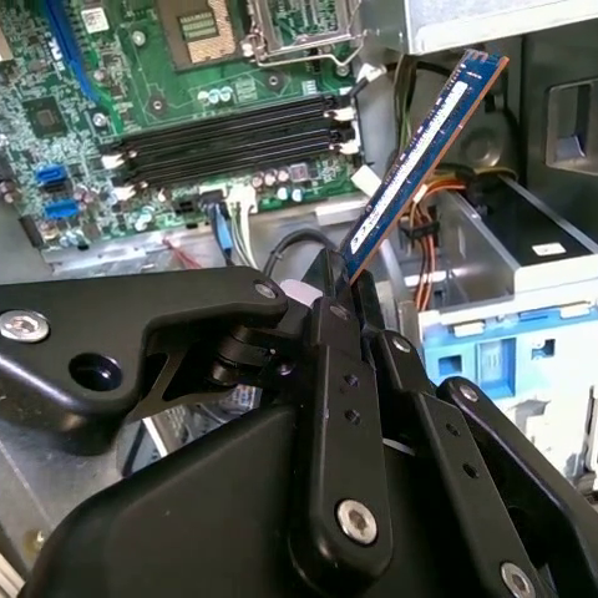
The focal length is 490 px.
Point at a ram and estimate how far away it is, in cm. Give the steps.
Location: (422, 166)
Edges: (345, 262), (488, 55)
Size in the image = sqrt((488 - 345)^2 + (262 - 55)^2) = 252 px
Real size: about 6.9 cm
Depth = focal length * real size / size in the image = 490 * 6.9 / 252 = 13.4 cm
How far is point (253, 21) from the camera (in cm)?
28.6
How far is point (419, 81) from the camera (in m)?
0.317
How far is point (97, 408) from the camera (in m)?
0.065
